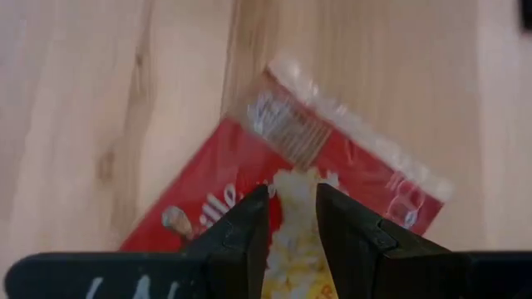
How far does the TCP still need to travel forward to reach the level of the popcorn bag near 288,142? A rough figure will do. Around 1 inch to go.
